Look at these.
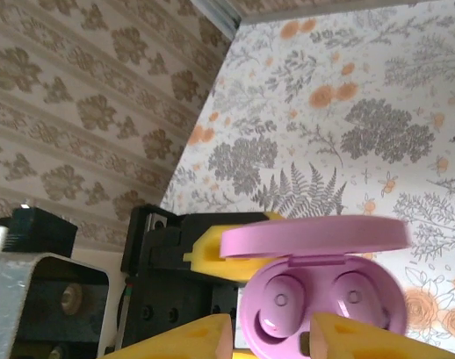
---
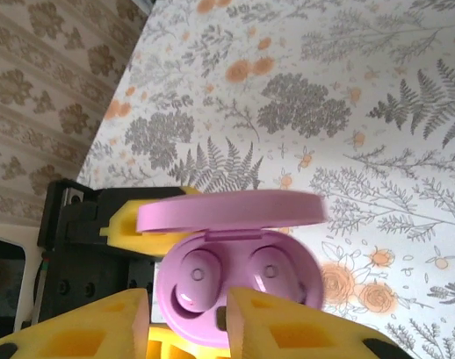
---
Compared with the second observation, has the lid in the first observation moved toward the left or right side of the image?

Right

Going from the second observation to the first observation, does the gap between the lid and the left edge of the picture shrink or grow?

Grow

